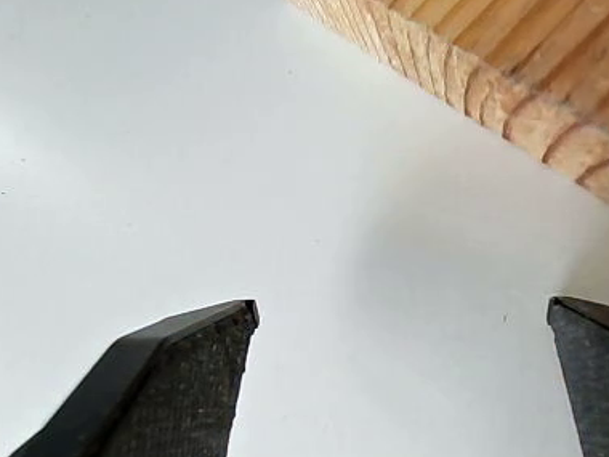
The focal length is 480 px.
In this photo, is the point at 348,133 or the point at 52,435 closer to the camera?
the point at 52,435

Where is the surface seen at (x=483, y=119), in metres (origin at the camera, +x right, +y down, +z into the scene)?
(0.046, -0.028, 0.122)

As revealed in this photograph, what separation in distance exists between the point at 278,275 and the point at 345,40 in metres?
0.080

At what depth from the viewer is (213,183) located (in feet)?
0.523

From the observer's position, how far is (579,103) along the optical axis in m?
0.090

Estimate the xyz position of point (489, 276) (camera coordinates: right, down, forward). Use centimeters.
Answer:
(4.2, 1.1, 10.6)

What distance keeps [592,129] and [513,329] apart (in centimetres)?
4.3

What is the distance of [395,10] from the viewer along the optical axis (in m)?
0.126

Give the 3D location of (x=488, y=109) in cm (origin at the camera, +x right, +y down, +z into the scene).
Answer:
(4.5, -2.9, 11.7)

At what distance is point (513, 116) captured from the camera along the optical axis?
109 mm

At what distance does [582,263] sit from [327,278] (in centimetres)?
6.1

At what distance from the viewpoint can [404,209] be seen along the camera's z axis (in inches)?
4.87

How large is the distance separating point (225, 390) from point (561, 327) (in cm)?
6.3

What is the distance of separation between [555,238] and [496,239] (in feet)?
0.043

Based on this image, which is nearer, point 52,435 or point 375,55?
point 52,435

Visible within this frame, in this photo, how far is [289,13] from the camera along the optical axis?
178 millimetres

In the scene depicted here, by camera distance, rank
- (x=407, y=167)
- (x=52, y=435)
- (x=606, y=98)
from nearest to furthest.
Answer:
(x=52, y=435) < (x=606, y=98) < (x=407, y=167)

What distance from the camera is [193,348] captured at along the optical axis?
77 millimetres

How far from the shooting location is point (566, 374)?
0.263ft

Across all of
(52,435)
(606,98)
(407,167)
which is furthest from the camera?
(407,167)

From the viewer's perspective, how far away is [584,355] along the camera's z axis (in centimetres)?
7.2

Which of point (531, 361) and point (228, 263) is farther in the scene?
point (228, 263)

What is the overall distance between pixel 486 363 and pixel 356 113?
8.2 centimetres
